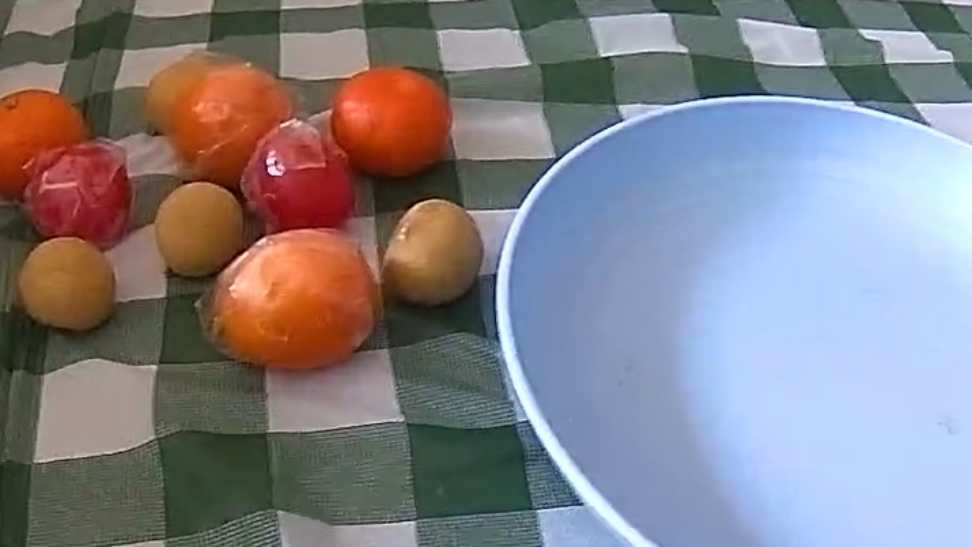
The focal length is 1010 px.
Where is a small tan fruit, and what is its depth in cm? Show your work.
Pixel: (430, 263)
Edges: (413, 304), (457, 205)
Apparent size = √((457 − 413)² + (304 − 205)²) = 108 px
Physical size ≈ 2.9 cm
Depth = focal length × physical size ÷ apparent size = 1010 × 2.9 ÷ 108 = 27.1 cm
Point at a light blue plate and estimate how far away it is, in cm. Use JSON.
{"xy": [831, 361], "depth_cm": 26.7}
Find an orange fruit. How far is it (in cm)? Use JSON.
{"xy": [30, 121], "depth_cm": 28.1}
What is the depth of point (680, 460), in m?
0.24
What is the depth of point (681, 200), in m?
0.29
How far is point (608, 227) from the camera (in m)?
0.27
